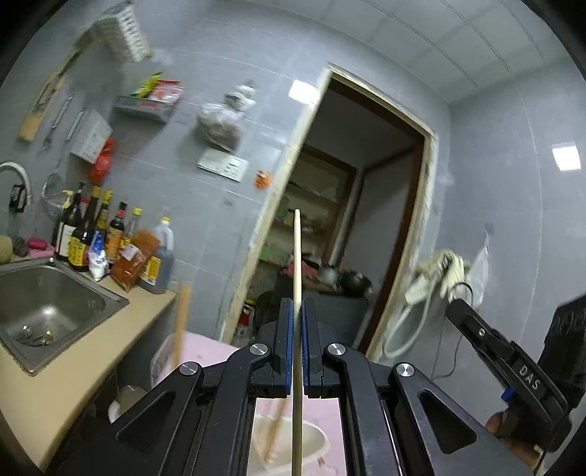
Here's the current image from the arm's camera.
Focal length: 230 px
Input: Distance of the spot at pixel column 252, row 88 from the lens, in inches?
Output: Around 30.3 in.
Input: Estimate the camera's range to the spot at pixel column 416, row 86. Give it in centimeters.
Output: Around 99.8 cm.
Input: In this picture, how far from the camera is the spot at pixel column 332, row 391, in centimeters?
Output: Around 6.8 cm.
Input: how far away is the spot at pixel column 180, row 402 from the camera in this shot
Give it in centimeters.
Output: Around 4.9 cm.
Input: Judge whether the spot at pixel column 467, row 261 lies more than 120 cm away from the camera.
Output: No.
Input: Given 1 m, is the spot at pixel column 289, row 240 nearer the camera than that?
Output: No.
